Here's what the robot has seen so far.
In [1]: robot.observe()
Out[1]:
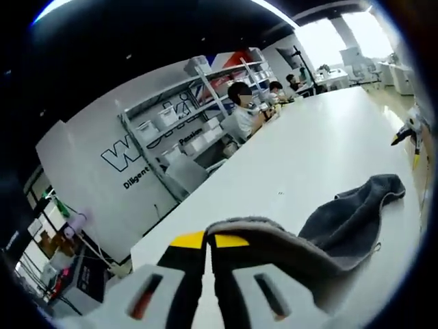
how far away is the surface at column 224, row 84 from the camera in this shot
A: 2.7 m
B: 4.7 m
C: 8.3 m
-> A: 2.7 m
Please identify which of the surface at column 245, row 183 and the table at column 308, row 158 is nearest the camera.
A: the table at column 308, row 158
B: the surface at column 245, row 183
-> A: the table at column 308, row 158
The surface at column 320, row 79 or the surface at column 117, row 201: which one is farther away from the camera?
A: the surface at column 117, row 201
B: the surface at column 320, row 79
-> B: the surface at column 320, row 79
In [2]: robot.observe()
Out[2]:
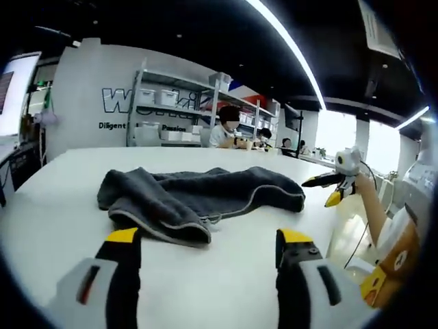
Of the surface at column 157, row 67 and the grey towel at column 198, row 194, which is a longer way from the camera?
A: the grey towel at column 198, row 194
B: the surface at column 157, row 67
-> B: the surface at column 157, row 67
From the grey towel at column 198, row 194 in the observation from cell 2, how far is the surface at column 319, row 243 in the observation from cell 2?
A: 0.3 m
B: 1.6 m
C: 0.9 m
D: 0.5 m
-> A: 0.3 m
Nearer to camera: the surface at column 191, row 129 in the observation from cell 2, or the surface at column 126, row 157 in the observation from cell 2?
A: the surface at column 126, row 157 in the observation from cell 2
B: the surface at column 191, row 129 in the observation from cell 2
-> A: the surface at column 126, row 157 in the observation from cell 2
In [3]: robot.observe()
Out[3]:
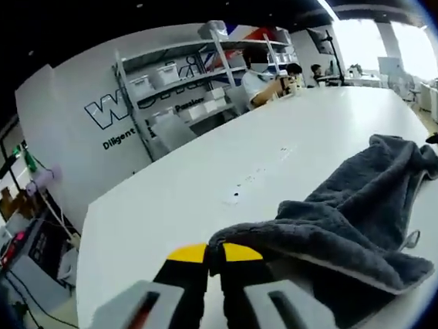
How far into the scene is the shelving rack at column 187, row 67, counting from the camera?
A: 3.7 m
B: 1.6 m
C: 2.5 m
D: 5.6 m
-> C: 2.5 m
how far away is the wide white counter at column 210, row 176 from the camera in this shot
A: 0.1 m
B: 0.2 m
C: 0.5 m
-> C: 0.5 m
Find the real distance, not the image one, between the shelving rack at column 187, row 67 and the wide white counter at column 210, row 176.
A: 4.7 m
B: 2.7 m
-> B: 2.7 m
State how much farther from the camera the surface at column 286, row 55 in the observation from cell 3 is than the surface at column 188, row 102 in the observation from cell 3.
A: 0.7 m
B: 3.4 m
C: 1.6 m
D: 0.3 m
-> A: 0.7 m
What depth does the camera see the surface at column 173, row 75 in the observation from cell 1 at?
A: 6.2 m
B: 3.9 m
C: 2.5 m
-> C: 2.5 m
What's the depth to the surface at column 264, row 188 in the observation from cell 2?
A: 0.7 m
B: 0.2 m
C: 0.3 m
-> C: 0.3 m
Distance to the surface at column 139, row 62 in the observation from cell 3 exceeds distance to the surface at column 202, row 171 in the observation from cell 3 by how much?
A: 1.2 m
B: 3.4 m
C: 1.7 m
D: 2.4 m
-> A: 1.2 m
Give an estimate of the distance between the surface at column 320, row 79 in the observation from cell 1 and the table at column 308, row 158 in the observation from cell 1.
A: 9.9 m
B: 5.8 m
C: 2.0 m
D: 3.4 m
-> D: 3.4 m
